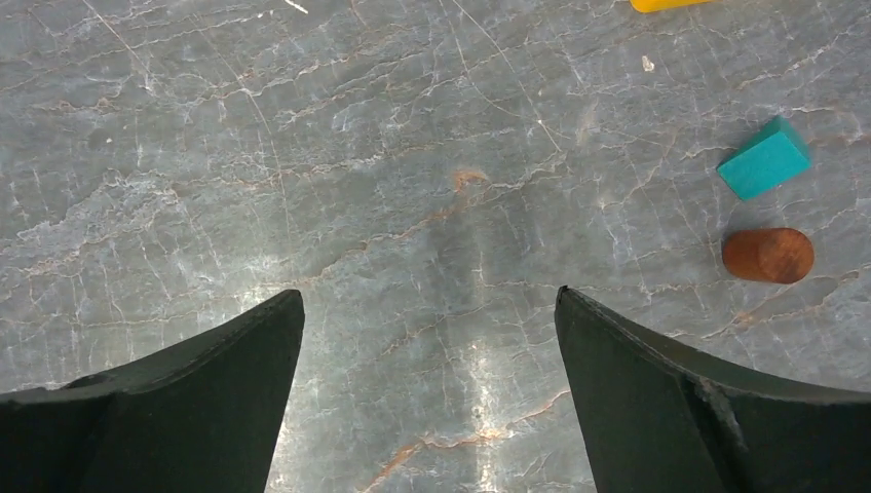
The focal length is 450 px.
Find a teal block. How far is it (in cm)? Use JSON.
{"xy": [772, 158], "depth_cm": 23.7}
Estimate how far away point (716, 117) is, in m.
0.254
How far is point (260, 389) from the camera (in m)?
0.112
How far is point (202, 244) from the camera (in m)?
0.257
